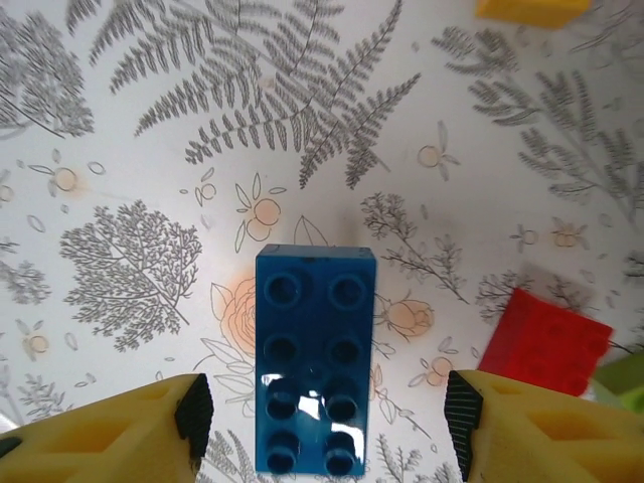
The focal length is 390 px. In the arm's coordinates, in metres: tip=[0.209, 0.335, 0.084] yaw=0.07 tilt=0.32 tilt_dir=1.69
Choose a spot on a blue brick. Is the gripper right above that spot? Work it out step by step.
Blue brick: pixel (314, 307)
Going straight down, the gripper lands at: (330, 372)
Error right in the picture ≈ -0.003 m
Error up in the picture ≈ 0.017 m
Picture right, in the arm's axes = (cos(yaw), sin(yaw)) = (cos(0.07), sin(0.07)) = (0.998, 0.070)
Picture up, in the arm's axes = (-sin(yaw), cos(yaw)) = (-0.070, 0.998)
Move = error right × picture right + error up × picture up = -0.003 × (0.998, 0.070) + 0.017 × (-0.070, 0.998) = (-0.004, 0.017) m
Target = tip + move = (0.209, 0.335) + (-0.004, 0.017) = (0.205, 0.352) m
Length of the move = √((-0.004)² + 0.017²) = 0.017 m
Lined up (within 0.02 m)? 0.017 < 0.02, so yes
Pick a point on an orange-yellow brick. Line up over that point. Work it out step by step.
Orange-yellow brick: pixel (539, 15)
Going straight down, the gripper lands at: (330, 372)
Error right in the picture ≈ 0.075 m
Error up in the picture ≈ 0.107 m
Picture right, in the arm's axes = (cos(yaw), sin(yaw)) = (cos(0.07), sin(0.07)) = (0.998, 0.070)
Picture up, in the arm's axes = (-sin(yaw), cos(yaw)) = (-0.070, 0.998)
Move = error right × picture right + error up × picture up = 0.075 × (0.998, 0.070) + 0.107 × (-0.070, 0.998) = (0.067, 0.112) m
Target = tip + move = (0.209, 0.335) + (0.067, 0.112) = (0.276, 0.447) m
Length of the move = √(0.067² + 0.112²) = 0.131 m
Already lined up (within 0.02 m)? 0.131 ≥ 0.02, so no
